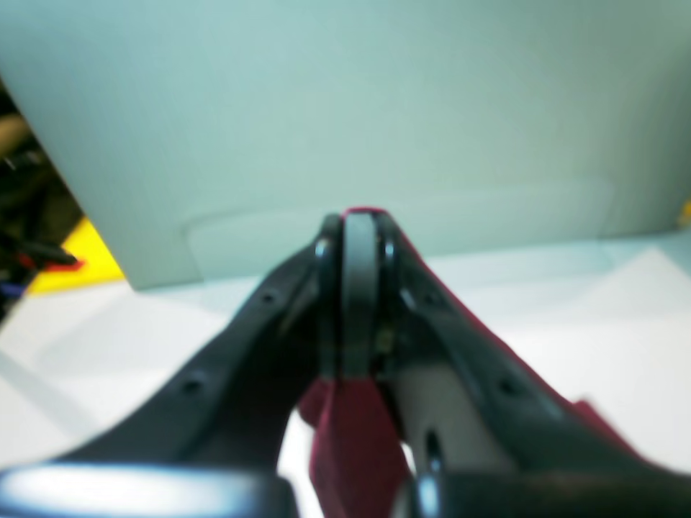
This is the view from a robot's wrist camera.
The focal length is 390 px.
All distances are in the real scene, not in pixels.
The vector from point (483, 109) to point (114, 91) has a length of 35.8 centimeters.
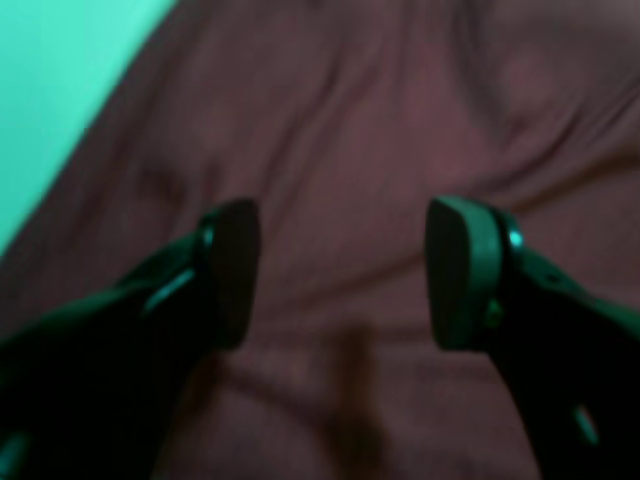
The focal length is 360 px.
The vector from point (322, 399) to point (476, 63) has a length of 22.0 centimeters.
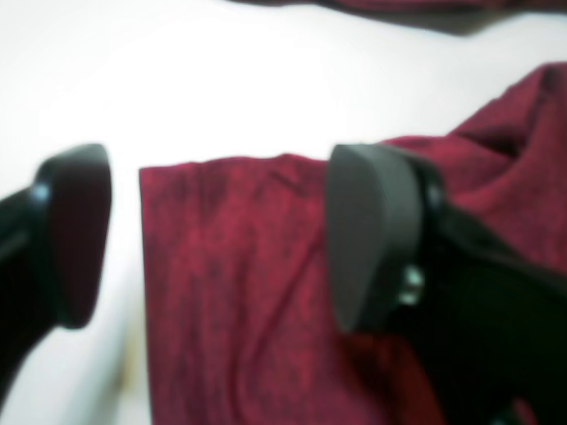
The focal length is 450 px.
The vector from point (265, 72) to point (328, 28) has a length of 3.3 centimeters.
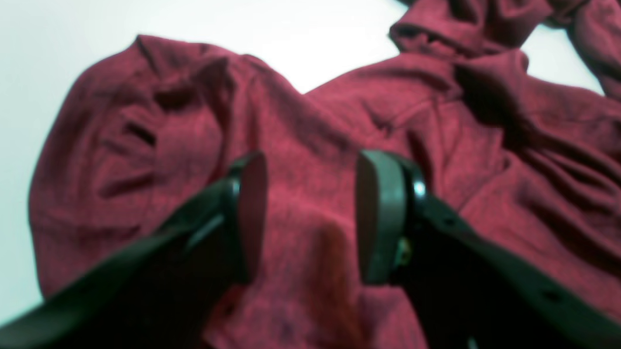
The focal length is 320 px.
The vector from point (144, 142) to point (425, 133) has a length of 15.1 centimeters.
